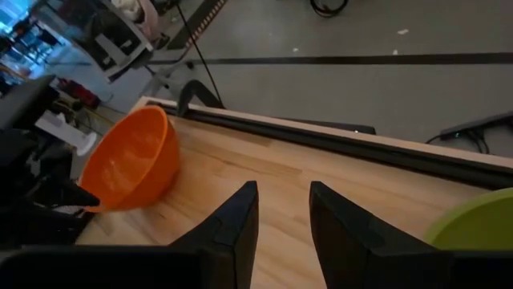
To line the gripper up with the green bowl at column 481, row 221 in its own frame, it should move 17 cm right and 7 cm down.
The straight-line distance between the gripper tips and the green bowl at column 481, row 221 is 20 cm.
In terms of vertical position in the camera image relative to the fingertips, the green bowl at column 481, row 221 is further down.
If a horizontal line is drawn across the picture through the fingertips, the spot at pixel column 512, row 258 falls below it.
